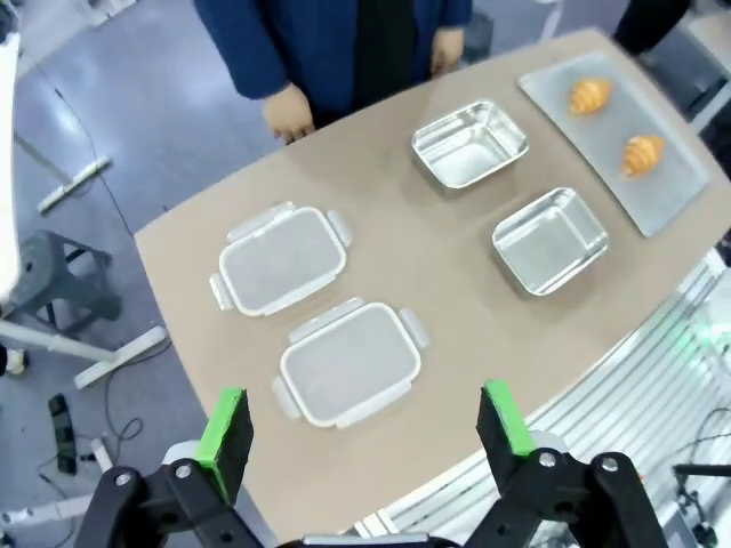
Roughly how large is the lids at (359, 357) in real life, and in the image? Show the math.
Actual span ~ 23.6 cm
Opposite edges: (279, 401), (420, 324)
Apparent span = sqrt((420 - 279)**2 + (401 - 324)**2) = 161 px
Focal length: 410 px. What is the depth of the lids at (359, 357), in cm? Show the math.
Depth = focal length * actual span / apparent span = 410 * 23.6 / 161 = 60.1 cm
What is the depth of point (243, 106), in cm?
184.0
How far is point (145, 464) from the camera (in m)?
1.364
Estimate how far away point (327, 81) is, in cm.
70.3
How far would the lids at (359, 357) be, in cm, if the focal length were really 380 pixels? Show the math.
Depth = focal length * actual span / apparent span = 380 * 23.6 / 161 = 55.7 cm
